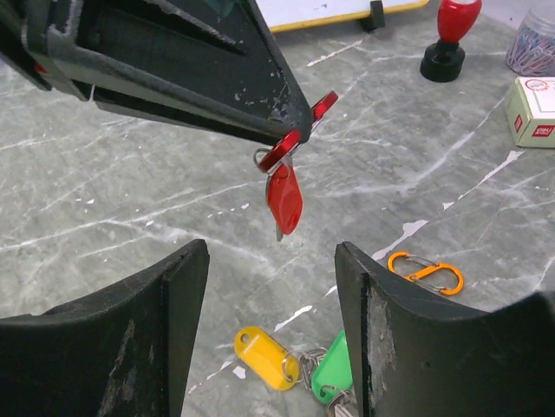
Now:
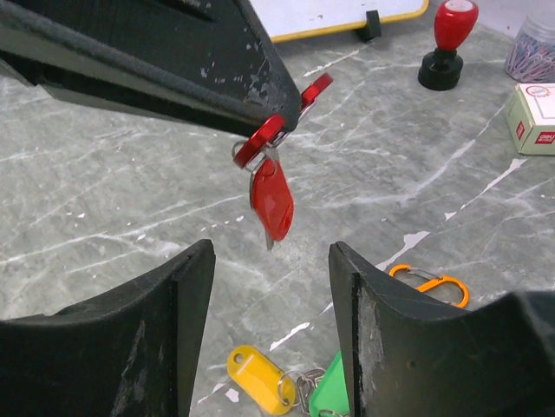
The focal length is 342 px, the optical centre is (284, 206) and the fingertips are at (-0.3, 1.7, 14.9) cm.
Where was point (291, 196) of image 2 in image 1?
[300, 194]
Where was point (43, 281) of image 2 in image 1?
[56, 264]
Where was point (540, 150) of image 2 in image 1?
[537, 143]
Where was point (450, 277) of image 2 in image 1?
[446, 264]
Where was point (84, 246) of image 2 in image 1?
[94, 231]
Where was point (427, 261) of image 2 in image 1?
[424, 248]
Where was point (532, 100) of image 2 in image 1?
[531, 93]
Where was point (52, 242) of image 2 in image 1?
[63, 227]
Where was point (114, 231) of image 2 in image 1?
[123, 217]
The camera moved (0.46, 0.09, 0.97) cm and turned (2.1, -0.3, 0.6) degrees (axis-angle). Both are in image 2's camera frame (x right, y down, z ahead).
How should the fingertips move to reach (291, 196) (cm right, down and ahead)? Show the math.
Match in image 1: (300, 194)
Lens distortion: too large to triangulate
Estimated depth ≈ 12.6 cm
Right of the camera = (x - centre x) × depth / focal length = (291 - 284) × 12.6 / 342 = 0.3 cm
Down from the camera = (y - centre y) × depth / focal length = (196 - 206) × 12.6 / 342 = -0.4 cm
Offset = (right, down, depth) - fingertips = (0.3, -0.4, 12.6) - (-0.3, 1.7, 14.9) = (0.6, -2.1, -2.3) cm
Between the fingers? no
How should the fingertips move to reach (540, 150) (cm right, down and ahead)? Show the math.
Match in image 1: (537, 143)
Lens distortion: small
With the camera's turn undone = (537, 143) rotated by (-2.1, 0.3, -0.6) degrees = (538, 153)
Disparity in y = 153 - 150 = 3 px, too small to triangulate
Estimated depth ≈ 28.2 cm
Right of the camera ≈ 21.5 cm
Down from the camera ≈ -4.6 cm
Offset = (right, down, depth) - fingertips = (21.5, -4.6, 28.2) - (-0.3, 1.7, 14.9) = (21.8, -6.3, 13.3) cm
Between the fingers? no
